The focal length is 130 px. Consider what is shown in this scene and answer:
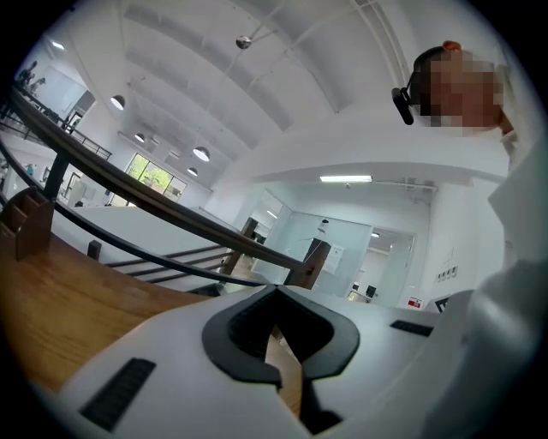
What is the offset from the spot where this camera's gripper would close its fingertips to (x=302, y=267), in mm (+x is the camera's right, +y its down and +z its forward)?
(230, 318, 896)

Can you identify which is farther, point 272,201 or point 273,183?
point 272,201

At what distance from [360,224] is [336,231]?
605 mm

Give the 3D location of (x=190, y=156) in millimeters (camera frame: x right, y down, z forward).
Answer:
(-3483, -2777, 4549)

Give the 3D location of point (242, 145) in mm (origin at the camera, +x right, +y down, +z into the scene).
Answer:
(-972, -2450, 3691)

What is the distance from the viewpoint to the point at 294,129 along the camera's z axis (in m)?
2.497

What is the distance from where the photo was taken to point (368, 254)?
427.7 centimetres

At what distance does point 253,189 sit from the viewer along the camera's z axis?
325.7cm

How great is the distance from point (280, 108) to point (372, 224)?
3.275 meters

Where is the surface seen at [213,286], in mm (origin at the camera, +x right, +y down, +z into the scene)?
(-968, 1045, 1863)

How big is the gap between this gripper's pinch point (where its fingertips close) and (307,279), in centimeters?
114.3

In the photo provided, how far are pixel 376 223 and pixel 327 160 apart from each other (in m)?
2.029

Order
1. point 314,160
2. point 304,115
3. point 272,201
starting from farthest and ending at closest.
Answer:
point 272,201, point 304,115, point 314,160

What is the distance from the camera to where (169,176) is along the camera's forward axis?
15.548 ft

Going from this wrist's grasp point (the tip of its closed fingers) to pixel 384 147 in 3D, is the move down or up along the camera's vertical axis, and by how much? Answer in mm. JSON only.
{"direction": "up", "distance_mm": 822}

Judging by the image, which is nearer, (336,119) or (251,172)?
(336,119)

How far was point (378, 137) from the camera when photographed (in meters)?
1.042

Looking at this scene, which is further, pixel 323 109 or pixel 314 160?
pixel 323 109

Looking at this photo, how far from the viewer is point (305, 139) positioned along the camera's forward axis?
199.5 centimetres

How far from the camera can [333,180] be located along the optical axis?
8.565 ft

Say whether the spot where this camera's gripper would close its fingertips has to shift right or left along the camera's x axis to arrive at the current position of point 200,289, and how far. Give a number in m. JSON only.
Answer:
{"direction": "left", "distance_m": 1.224}

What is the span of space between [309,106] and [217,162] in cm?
429.1

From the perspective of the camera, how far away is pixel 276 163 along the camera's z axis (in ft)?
7.519

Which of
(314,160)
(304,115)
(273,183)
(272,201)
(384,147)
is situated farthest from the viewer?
(272,201)

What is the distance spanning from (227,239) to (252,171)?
8.961ft

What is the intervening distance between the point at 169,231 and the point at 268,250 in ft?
5.324

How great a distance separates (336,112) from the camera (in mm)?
1722
